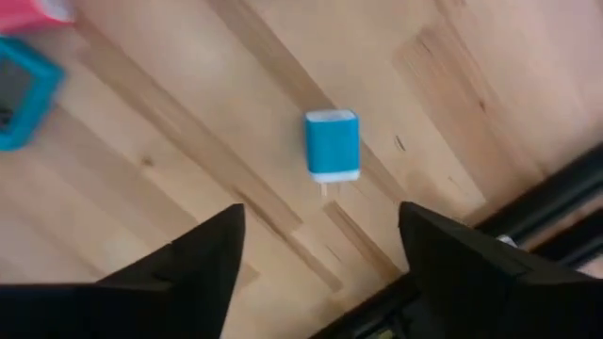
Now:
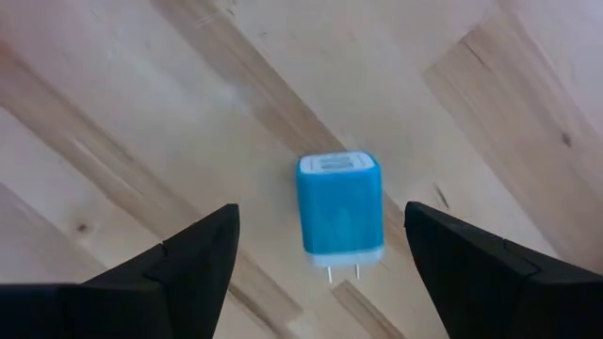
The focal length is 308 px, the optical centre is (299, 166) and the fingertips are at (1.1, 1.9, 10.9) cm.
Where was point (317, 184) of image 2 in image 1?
[318, 128]
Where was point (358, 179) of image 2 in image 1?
[344, 125]
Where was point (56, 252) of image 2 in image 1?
[127, 181]
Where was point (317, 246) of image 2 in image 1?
[316, 167]
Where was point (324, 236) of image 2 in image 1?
[321, 161]
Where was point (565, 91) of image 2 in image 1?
[482, 73]
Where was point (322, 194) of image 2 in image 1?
[322, 135]
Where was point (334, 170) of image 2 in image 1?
[329, 120]
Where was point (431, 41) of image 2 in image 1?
[395, 35]
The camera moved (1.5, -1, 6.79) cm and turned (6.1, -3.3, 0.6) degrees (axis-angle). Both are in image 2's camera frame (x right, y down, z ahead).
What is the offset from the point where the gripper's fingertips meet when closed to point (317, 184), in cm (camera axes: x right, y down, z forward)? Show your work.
Same point in image 1: (318, 128)
Lens distortion: small
Corrected for the turn = (318, 128) rotated by (-6.1, 3.3, -0.6) degrees = (335, 161)
Parallax in y = 161 − 184 = -23 px
Pixels from centre = 161 − 166 = -5 px
Depth = (focal length × move down − pixels from centre × move ahead) ÷ parallax = (308 × (-1) − (-5) × 6.79) ÷ (-23) = (-308 − (-33.95)) ÷ (-23) = -274.05 ÷ (-23) = 11.9 cm
Right of the camera = (x − centre x) × depth ÷ focal length = (317 − 299) × 11.9 ÷ 308 = 0.7 cm
Down from the camera = (y − centre y) × depth ÷ focal length = (184 − 166) × 11.9 ÷ 308 = 0.7 cm
From the fingertips = (right, down, depth) − fingertips = (0.7, 0.7, 11.9) − (1.1, 1.9, 10.9) = (-0.4, -1.2, 1.0) cm
Is that point where the fingertips would close? maybe
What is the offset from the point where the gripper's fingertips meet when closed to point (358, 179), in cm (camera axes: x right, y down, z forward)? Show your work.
Same point in image 1: (344, 125)
Lens distortion: small
Corrected for the turn = (344, 125) rotated by (-6.1, 3.3, -0.6) degrees = (362, 157)
Parallax in y = 157 − 179 = -22 px
Pixels from centre = 157 − 166 = -9 px
Depth = (focal length × move down − pixels from centre × move ahead) ÷ parallax = (308 × (-1) − (-9) × 6.79) ÷ (-22) = (-308 − (-61.11)) ÷ (-22) = -246.89 ÷ (-22) = 11.2 cm
Right of the camera = (x − centre x) × depth ÷ focal length = (358 − 299) × 11.2 ÷ 308 = 2.1 cm
Down from the camera = (y − centre y) × depth ÷ focal length = (179 − 166) × 11.2 ÷ 308 = 0.5 cm
From the fingertips = (right, down, depth) − fingertips = (2.1, 0.5, 11.2) − (1.1, 1.9, 10.9) = (1.0, -1.4, 0.3) cm
Is that point where the fingertips would close? maybe
